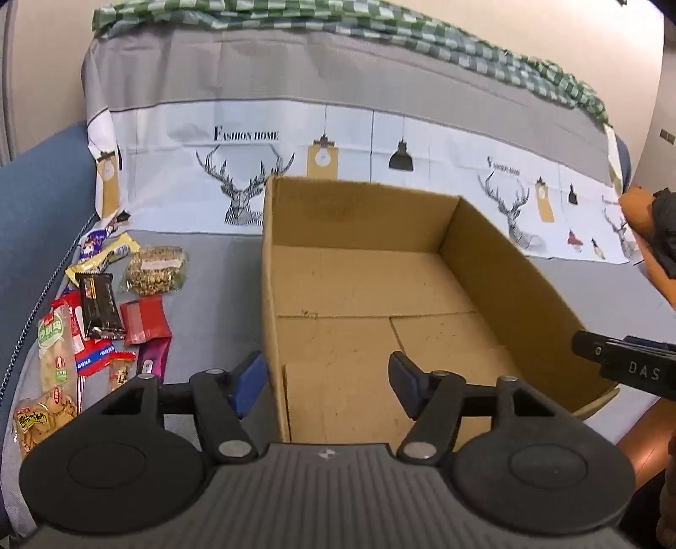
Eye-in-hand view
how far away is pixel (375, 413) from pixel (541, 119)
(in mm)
913
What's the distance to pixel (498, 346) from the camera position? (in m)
0.337
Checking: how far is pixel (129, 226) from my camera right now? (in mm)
457
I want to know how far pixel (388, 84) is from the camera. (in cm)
55.2
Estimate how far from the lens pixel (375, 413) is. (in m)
0.257
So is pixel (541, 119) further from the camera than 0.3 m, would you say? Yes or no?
Yes.
